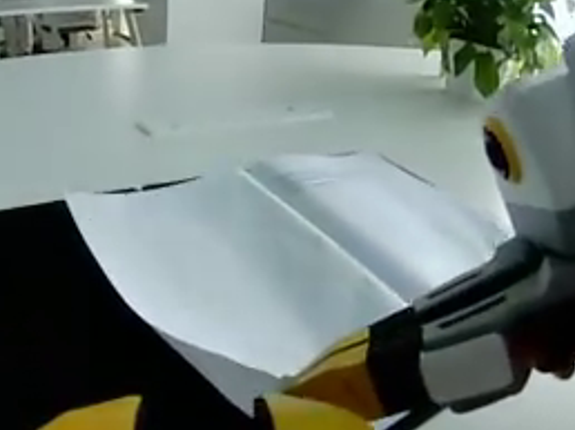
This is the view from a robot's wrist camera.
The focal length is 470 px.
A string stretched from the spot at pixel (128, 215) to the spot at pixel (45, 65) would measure 66 cm.
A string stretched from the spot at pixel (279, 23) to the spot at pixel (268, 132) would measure 354 cm.
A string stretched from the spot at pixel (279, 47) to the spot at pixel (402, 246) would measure 98 cm.
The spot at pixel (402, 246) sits 38 cm from the camera.
